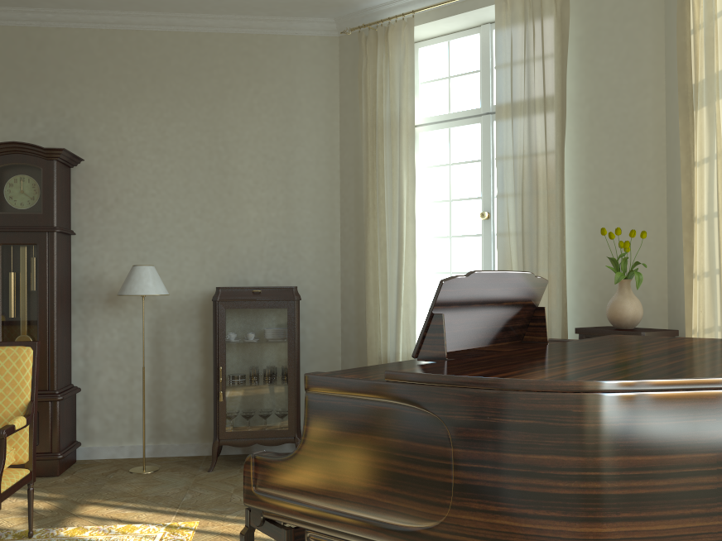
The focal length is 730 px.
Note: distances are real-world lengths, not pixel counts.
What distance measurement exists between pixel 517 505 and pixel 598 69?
151 inches

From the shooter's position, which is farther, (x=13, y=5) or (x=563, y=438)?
(x=13, y=5)

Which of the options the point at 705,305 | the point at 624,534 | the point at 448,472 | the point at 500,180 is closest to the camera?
the point at 624,534

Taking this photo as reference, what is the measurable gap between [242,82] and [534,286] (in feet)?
13.7

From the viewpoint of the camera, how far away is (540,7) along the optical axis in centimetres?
484

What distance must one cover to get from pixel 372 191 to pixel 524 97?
142cm

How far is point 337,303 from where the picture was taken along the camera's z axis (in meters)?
6.19

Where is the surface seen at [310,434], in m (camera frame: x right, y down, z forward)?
(-0.13, 0.44, 1.97)

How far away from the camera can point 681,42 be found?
155 inches

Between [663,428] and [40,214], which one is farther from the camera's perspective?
[40,214]

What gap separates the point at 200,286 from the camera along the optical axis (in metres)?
6.09

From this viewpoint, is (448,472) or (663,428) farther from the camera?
(448,472)

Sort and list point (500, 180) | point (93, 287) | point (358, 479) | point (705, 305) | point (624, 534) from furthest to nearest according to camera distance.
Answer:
point (93, 287) → point (500, 180) → point (705, 305) → point (358, 479) → point (624, 534)

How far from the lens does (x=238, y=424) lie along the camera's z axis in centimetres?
555

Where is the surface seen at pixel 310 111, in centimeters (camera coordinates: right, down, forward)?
(-42, -134, 620)

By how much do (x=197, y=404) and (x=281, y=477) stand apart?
421cm

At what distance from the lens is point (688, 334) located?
388cm

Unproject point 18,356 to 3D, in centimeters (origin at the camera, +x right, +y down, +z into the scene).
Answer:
(-190, 48, 413)

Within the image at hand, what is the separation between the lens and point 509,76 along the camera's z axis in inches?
198

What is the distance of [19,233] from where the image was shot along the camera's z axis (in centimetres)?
549

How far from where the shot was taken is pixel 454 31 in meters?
5.84

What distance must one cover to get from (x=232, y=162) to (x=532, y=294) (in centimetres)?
397

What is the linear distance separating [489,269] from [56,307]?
128 inches
